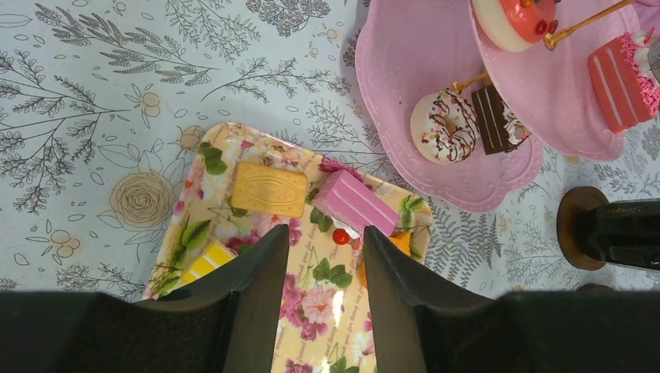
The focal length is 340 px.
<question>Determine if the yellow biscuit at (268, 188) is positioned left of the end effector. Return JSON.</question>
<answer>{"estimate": true}</answer>
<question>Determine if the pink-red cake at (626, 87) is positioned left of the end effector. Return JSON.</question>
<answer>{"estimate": false}</answer>
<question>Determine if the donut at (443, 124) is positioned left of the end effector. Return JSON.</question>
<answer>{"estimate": false}</answer>
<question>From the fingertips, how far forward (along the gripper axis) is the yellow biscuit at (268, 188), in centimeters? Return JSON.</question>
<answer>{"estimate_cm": 8.3}</answer>
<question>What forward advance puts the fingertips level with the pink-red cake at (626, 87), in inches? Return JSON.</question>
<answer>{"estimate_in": 5.8}</answer>
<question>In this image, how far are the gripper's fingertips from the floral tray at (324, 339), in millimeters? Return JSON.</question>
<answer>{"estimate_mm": 161}</answer>
